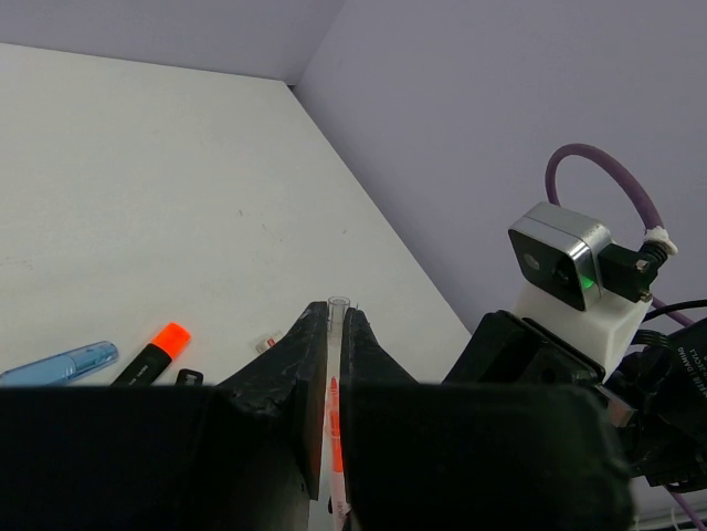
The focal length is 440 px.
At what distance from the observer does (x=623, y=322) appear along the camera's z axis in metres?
0.20

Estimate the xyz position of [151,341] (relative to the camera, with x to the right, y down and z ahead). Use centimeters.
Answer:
(-19.5, 6.9, 41.8)

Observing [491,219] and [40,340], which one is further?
[491,219]

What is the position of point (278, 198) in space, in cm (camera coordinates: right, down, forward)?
(-11.2, -10.7, 65.4)

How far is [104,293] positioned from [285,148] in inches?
16.29

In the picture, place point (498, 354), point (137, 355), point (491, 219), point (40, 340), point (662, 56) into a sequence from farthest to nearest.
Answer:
1. point (491, 219)
2. point (662, 56)
3. point (137, 355)
4. point (40, 340)
5. point (498, 354)

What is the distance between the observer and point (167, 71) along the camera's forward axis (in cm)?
67.5

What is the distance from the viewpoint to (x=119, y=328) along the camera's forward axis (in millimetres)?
409

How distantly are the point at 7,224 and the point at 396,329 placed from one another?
18.57 inches

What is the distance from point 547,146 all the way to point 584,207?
0.346 ft

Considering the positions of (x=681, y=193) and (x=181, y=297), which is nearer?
(x=181, y=297)

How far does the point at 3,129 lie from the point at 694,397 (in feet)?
2.07

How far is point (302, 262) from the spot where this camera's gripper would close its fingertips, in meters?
0.46

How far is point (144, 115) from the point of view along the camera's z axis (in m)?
0.59

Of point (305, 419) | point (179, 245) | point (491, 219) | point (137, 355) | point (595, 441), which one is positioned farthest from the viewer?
point (491, 219)

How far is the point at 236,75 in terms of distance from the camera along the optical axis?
2.572ft

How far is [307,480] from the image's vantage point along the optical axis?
0.07 metres

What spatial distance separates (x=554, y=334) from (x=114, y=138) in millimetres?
548

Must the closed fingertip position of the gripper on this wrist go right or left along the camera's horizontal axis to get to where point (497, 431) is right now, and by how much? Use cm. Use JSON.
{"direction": "right", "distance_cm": 1.7}

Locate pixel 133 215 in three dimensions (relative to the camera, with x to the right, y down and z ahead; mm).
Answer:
(-250, -62, 489)

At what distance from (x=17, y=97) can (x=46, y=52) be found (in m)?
0.11

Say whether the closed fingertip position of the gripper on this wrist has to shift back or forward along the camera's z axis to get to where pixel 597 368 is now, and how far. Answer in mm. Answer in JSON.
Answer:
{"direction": "forward", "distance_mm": 50}

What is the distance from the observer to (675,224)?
568 mm

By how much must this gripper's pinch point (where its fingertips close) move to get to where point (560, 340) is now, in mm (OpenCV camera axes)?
(108, 18, 63)

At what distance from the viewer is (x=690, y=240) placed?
1.845ft

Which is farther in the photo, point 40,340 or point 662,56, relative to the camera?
point 662,56

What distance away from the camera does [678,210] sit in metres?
0.56
